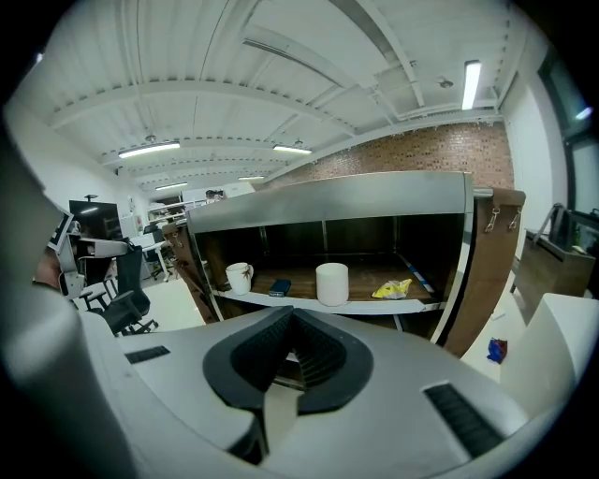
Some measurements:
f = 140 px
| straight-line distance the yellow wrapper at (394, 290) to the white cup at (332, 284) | 0.16 m |
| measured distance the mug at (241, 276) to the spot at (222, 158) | 4.70 m |
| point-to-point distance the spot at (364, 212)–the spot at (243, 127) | 3.41 m |
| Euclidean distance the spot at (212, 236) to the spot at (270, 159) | 5.00 m |
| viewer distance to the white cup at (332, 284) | 0.33 m |
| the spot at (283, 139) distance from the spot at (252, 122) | 1.18 m |
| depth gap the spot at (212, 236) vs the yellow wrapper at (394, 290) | 0.18 m |
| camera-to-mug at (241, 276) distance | 0.45 m |
